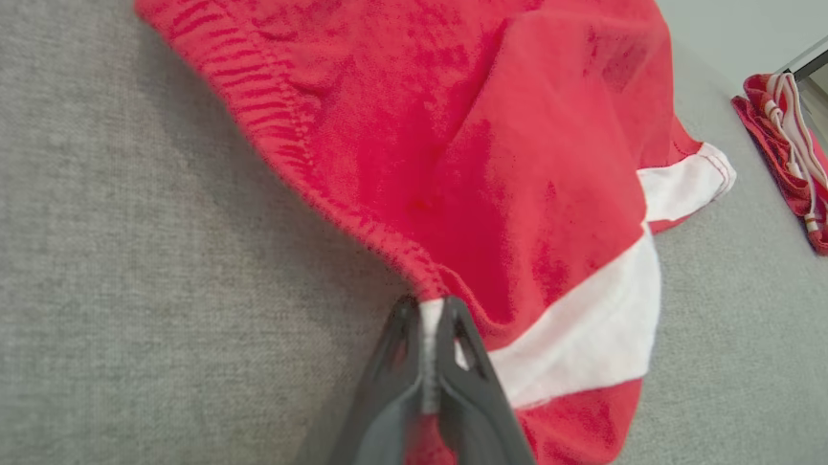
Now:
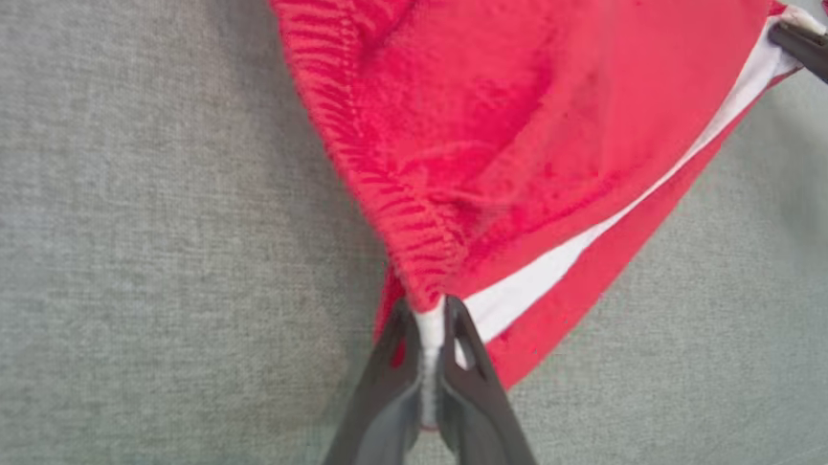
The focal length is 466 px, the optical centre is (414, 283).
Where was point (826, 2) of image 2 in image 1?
[734, 101]
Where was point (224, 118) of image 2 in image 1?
[128, 392]
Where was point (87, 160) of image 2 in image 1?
out of view
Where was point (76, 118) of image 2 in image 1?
out of view
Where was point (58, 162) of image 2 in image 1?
out of view
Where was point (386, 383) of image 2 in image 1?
on the gripper
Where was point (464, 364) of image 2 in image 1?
on the gripper
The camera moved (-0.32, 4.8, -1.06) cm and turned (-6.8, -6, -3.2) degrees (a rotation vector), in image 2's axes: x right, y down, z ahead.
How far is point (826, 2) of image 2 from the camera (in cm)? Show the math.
Same point in image 1: (734, 101)
Lens distortion: too large to triangulate
Depth ≈ 42.3 cm
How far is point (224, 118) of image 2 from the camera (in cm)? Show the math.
Same point in image 1: (128, 392)
Lens distortion: small
Without the rotation = (128, 392) rotated by (6.8, 6, 3.2) degrees = (192, 317)
Disparity in y = 317 - 118 = 199 px
Pixels from centre = 317 - 283 = 34 px
Depth = (focal length × move down - pixels from centre × move ahead) / disparity = (466 × 4.8 - 34 × (-1.06)) / 199 = (2236.8 - (-36.04)) / 199 = 2272.84 / 199 = 11.4 cm
